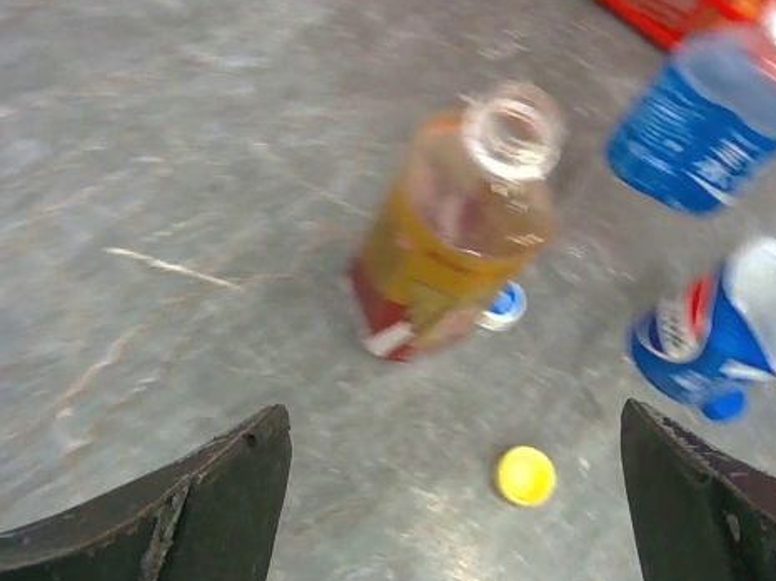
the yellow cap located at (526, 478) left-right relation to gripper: right
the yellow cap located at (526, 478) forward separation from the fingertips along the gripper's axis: 0.093 metres
